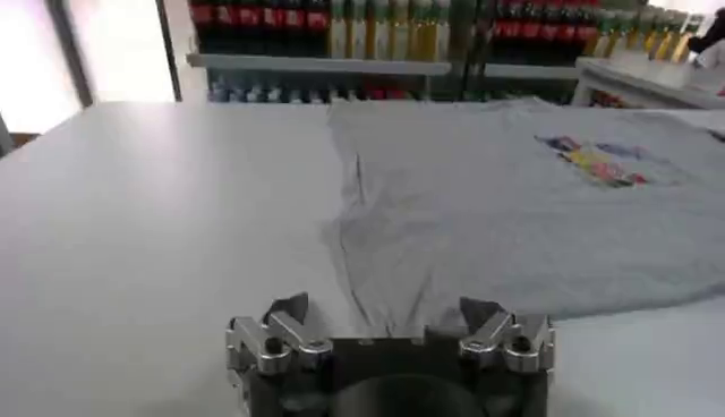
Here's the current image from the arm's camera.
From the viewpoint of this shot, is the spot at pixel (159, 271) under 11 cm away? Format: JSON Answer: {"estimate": false}
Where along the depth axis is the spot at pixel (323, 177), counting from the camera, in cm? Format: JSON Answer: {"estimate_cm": 37.1}
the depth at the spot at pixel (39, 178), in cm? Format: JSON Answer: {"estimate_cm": 33.5}
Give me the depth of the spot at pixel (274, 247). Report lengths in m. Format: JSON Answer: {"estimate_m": 0.271}
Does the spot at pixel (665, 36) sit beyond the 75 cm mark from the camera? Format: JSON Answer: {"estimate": true}
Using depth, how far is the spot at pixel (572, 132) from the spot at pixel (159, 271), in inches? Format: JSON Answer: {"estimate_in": 21.3}
